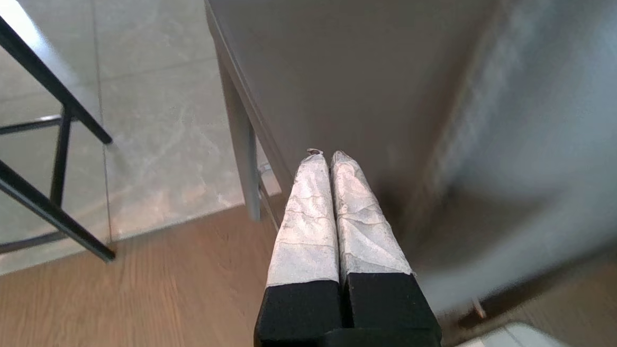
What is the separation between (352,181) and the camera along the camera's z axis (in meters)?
0.116

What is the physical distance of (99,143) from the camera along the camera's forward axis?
39.40 inches

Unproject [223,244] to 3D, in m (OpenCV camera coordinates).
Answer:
(-0.215, 0.178, 0.852)

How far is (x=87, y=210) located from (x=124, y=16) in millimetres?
895

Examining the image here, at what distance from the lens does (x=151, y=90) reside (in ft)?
3.739

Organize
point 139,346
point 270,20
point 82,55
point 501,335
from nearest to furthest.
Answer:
point 270,20
point 501,335
point 139,346
point 82,55

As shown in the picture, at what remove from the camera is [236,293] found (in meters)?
0.788

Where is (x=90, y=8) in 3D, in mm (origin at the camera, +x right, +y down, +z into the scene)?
(-894, -677, 1385)

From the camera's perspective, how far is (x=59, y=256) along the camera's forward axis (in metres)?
0.801

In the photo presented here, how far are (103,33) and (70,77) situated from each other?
258 millimetres

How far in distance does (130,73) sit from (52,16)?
0.511 m

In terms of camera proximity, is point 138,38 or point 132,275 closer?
point 132,275

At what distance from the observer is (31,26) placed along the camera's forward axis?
1.293m

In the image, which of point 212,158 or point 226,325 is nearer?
point 226,325

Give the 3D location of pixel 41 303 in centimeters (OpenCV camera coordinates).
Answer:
(-60.4, 29.3, 74.1)

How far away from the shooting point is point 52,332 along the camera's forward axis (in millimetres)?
711

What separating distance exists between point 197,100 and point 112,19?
59.7cm

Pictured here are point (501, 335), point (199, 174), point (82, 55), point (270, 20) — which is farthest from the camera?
point (82, 55)

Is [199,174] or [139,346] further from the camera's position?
[199,174]

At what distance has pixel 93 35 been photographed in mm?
1287

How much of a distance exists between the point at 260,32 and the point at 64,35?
1292 mm

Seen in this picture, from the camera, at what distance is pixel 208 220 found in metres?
0.886

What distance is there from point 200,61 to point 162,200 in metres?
0.577
